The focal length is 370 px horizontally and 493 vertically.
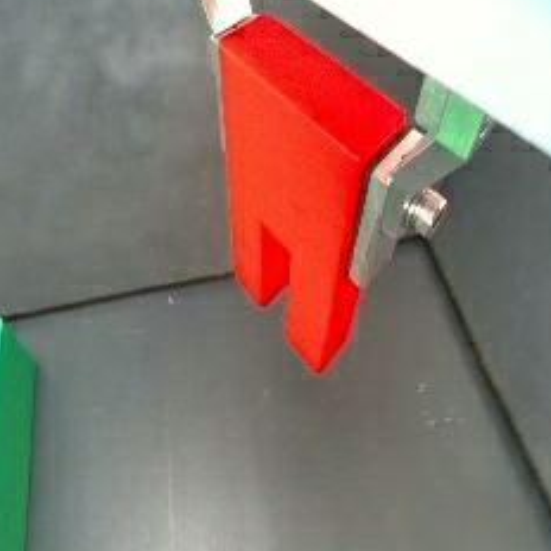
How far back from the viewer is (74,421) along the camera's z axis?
0.279 meters

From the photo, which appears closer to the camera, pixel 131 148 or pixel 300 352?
pixel 300 352

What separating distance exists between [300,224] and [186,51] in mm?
222

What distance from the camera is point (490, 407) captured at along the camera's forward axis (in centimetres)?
28.6

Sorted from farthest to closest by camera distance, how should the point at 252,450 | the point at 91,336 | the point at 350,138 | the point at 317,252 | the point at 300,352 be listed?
the point at 91,336 > the point at 252,450 > the point at 300,352 > the point at 317,252 > the point at 350,138

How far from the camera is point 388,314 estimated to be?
12.82 inches

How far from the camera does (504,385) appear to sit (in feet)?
0.923

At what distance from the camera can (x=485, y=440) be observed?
27.4 cm

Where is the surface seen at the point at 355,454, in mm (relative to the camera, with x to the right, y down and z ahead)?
(57, 97, 269)

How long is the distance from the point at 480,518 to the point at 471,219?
182 mm

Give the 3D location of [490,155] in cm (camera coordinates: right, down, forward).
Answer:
(18.8, -7.9, 32.2)

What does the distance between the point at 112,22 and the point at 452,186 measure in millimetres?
316

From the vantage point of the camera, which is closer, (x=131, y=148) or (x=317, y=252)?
(x=317, y=252)

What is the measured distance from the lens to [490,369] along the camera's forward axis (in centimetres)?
29.1

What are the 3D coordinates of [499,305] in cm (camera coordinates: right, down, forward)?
(17.9, 1.8, 29.5)

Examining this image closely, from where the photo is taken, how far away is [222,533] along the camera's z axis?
245 mm

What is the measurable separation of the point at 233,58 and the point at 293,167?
0.036 metres

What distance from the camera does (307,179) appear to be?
12.9 centimetres

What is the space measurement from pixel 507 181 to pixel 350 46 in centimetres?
15.8

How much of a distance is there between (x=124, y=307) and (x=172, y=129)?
0.123 metres

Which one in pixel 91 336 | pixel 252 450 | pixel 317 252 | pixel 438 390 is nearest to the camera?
pixel 317 252

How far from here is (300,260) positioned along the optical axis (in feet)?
0.507
